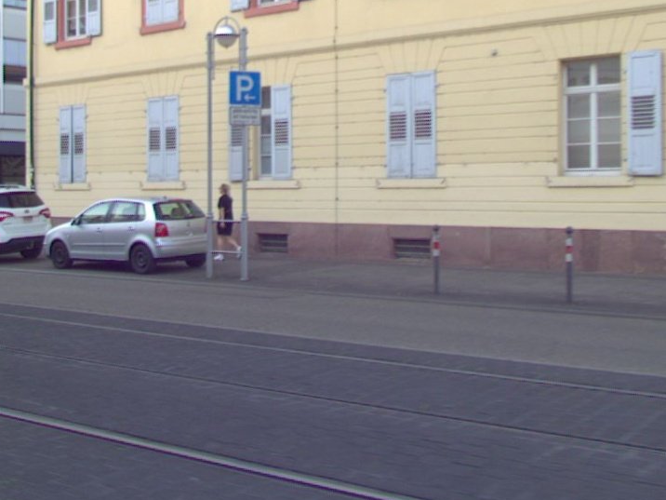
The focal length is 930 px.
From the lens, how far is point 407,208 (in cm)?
1837

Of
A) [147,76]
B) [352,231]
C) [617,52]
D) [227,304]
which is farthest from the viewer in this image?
[147,76]

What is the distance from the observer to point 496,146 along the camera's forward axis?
56.4ft

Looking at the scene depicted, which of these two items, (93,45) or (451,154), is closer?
(451,154)

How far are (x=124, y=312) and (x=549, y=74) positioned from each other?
8.78 meters

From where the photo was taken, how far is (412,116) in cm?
1819

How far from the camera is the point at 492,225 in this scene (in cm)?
1735

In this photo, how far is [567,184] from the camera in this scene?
648 inches

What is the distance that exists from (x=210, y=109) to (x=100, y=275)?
5.44 m

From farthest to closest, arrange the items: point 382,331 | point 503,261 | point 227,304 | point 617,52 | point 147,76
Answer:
1. point 147,76
2. point 503,261
3. point 617,52
4. point 227,304
5. point 382,331

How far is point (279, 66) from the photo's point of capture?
20079mm

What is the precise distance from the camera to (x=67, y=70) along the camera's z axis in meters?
24.4

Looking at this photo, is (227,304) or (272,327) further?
(227,304)

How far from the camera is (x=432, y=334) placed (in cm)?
1024

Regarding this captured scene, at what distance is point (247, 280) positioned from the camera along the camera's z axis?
16.1 meters

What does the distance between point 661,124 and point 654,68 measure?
898 millimetres

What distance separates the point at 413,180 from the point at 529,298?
210 inches

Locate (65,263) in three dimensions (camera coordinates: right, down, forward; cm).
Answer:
(-551, 27, 1883)

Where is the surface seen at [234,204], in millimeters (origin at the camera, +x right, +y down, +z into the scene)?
(-2134, -963, 19940)

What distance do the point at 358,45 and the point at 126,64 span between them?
23.5 feet

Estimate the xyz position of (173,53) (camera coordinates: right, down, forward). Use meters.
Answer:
(-3.86, -4.59, 21.96)

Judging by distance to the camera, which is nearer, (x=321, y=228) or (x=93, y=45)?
(x=321, y=228)

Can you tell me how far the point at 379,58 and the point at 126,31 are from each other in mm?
7747
